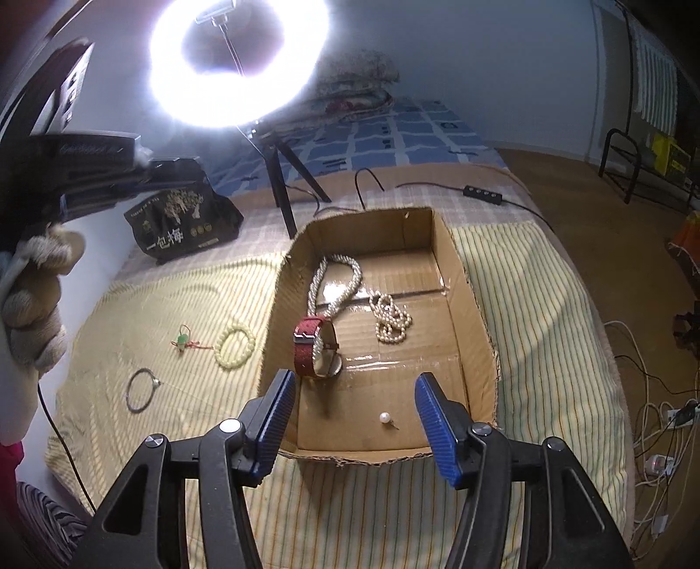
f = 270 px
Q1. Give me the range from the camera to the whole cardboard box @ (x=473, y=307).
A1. around 0.209 m

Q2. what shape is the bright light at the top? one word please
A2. ring

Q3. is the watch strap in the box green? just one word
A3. red

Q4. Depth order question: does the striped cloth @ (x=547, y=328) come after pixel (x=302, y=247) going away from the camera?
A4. nope

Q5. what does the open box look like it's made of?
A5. brown cardboard

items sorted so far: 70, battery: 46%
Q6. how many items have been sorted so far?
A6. 70 items

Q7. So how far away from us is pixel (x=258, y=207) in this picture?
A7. around 0.522 m

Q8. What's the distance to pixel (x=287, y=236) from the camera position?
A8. around 0.432 m

